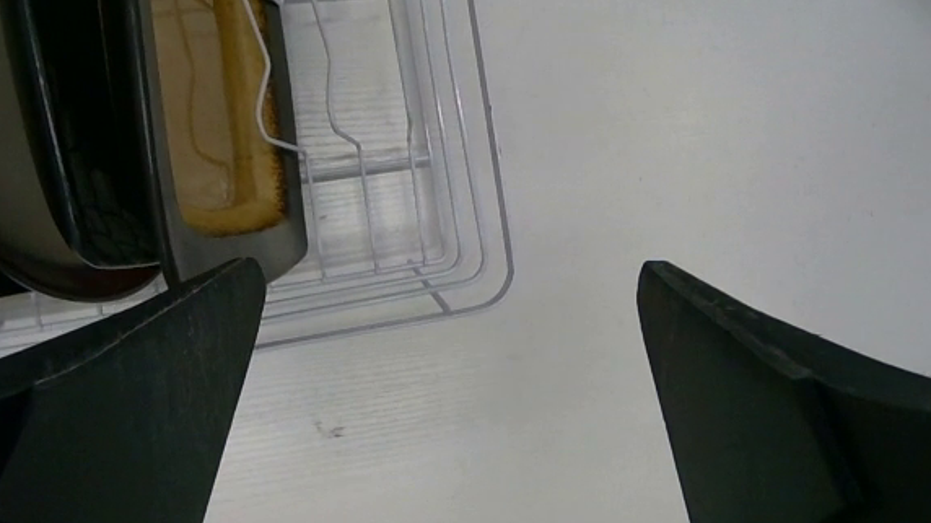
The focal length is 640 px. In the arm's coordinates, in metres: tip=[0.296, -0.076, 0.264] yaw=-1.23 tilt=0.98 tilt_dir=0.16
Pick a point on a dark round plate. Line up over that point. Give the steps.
Dark round plate: at (54, 124)
Where the gripper would land: (361, 256)
Offset right in the image ≈ -0.097 m
Offset up in the image ≈ 0.037 m
Image right, in the arm's axes = (cos(yaw), sin(yaw)) = (cos(-1.23), sin(-1.23)) = (0.334, -0.942)
Image up, in the arm's axes = (-sin(yaw), cos(yaw)) = (0.942, 0.334)
Move = offset right × image right + offset up × image up = -0.097 × (0.334, -0.942) + 0.037 × (0.942, 0.334) = (0.002, 0.104) m
Goal = tip + move = (0.296, -0.076) + (0.002, 0.104) = (0.298, 0.028) m
Length of the move = √(0.002² + 0.104²) = 0.104 m
Lined up before the move (within 0.02 m)? 0.104 ≥ 0.02, so no
